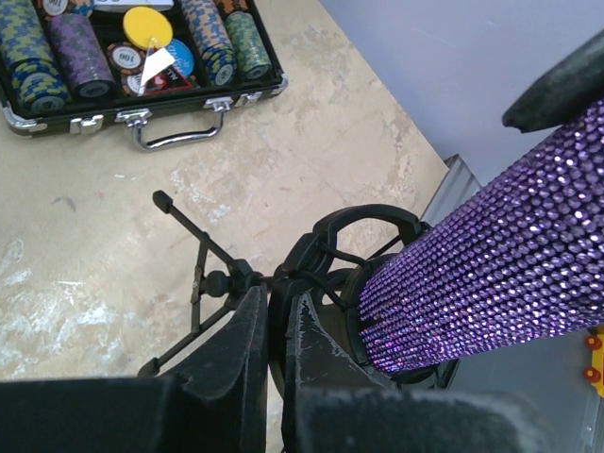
From where this photo was taken, how far away is pixel (x=300, y=178)? Report lengths in inches. 20.9 inches
How much further away from here is pixel (x=390, y=376) than pixel (x=351, y=382)? Report lengths in inches. 2.8 inches
Please report the distance between the lens and pixel (x=105, y=164). Report lengths in inches. 16.0 inches
what is distance of pixel (x=86, y=154) to the camera
Report lengths in inches. 15.7 inches
Does the camera see pixel (x=566, y=201) from a shorter distance than pixel (x=158, y=64)? yes
How far would I have to move to get from pixel (x=351, y=382) to pixel (x=566, y=201) in a straight line? Report lengths in inches. 2.4 inches
